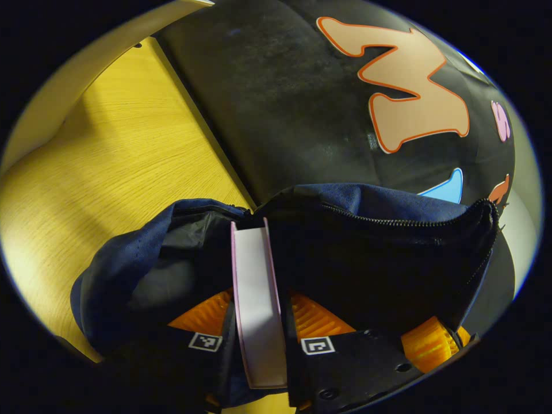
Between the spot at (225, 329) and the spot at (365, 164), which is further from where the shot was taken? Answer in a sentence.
Looking at the spot at (365, 164) and the spot at (225, 329), the one further back is the spot at (365, 164).

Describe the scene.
A gripper with black and orange parts holds a thick book with a pale pink cover over an open dark blue zippered bag. The bag rests near a light wooden surface. Beside it is a black surface decorated with colourful letter shapes.

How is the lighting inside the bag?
The inside of the bag is very dark, with little detail visible.

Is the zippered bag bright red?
No, it's dark blue.

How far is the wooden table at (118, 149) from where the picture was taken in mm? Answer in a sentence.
From where the picture was taken, the wooden table at (118, 149) is about 150 millimetres away.

